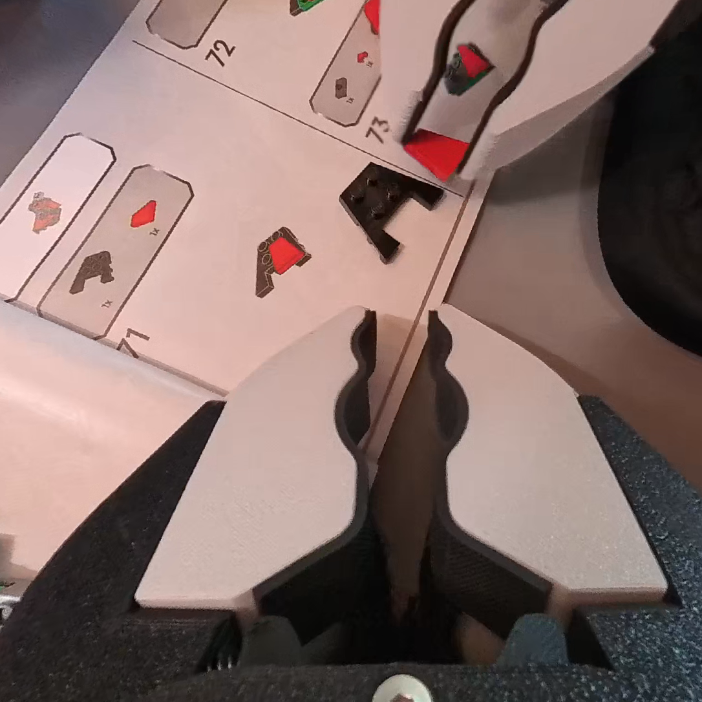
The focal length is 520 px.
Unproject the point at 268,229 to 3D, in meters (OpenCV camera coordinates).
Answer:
(-0.024, -0.037, 0.161)

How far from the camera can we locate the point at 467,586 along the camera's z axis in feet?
0.234

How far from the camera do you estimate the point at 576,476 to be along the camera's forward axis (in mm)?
76

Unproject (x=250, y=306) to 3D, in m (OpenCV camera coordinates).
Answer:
(-0.028, -0.013, 0.156)

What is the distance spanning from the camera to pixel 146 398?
0.144 m

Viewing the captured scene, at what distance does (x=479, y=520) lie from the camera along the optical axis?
0.071 meters

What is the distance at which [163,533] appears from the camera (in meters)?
0.075

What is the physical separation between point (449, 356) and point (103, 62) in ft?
0.480

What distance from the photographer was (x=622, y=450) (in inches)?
3.14

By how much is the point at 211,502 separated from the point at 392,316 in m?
0.093

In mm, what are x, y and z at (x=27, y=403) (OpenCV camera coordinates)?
(-80, 13, 141)

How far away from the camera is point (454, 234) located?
0.166 metres

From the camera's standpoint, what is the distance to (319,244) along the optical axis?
0.531 feet

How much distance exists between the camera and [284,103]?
17.2cm
